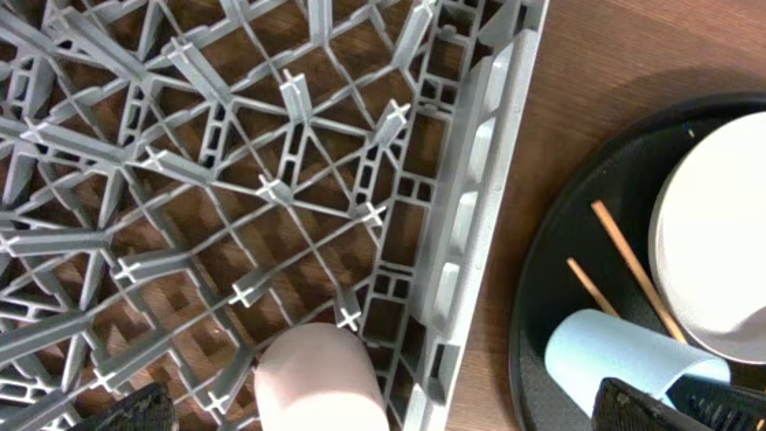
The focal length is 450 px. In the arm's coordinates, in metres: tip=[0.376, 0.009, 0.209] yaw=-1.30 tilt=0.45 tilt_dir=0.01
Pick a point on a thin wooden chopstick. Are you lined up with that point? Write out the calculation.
Thin wooden chopstick: at (601, 211)
Spot straight below the gripper: (350, 293)
Error right in the picture: about 0.182 m
Error up in the picture: about 0.055 m
Picture right, in the arm's axes = (cos(yaw), sin(yaw)) = (cos(-1.30), sin(-1.30)) = (0.267, -0.964)
Picture up, in the arm's axes = (-sin(yaw), cos(yaw)) = (0.964, 0.267)
Move = error right * picture right + error up * picture up = 0.182 * (0.267, -0.964) + 0.055 * (0.964, 0.267) = (0.102, -0.161) m
Target = tip + move = (0.376, 0.009) + (0.102, -0.161) = (0.478, -0.152) m
Length of the move = sqrt(0.102^2 + (-0.161)^2) = 0.191 m
Lined up (within 0.02 m)? 0.191 >= 0.02, so no
